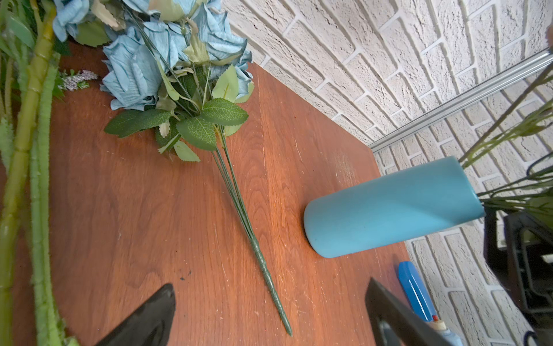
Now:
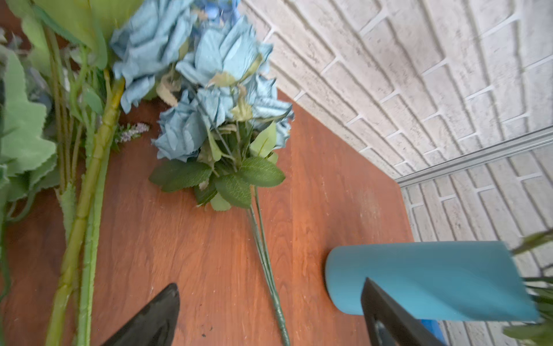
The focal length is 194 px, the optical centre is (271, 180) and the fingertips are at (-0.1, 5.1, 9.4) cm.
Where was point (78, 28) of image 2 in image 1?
out of view
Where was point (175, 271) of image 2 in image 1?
[144, 219]
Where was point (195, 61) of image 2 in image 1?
out of view
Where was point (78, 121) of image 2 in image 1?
[6, 56]
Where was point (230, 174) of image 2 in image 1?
[192, 117]
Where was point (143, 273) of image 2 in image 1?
[107, 221]
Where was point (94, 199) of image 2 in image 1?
[36, 133]
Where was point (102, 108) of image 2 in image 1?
[34, 39]
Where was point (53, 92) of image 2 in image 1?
out of view
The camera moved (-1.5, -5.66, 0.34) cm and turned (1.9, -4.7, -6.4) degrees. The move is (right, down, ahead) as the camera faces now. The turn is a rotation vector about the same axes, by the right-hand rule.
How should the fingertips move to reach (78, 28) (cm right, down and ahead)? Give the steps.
In image 1: out of view, so can't triangulate
Depth ≈ 15.3 cm
Right of the camera ≈ -15.2 cm
Down from the camera ≈ -11.2 cm
From the fingertips = (right, down, depth) - fingertips = (-15.2, -11.2, 15.3) - (-0.1, 5.1, 9.4) = (-15.1, -16.3, 5.9) cm
Between the fingers? no
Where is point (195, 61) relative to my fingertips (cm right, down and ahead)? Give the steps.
In image 1: out of view, so can't triangulate
Depth ≈ 16.6 cm
Right of the camera ≈ -6.6 cm
Down from the camera ≈ -9.5 cm
From the fingertips = (right, down, depth) - fingertips = (-6.6, -9.5, 16.6) - (-0.1, 5.1, 9.4) = (-6.5, -14.6, 7.2) cm
Between the fingers? no
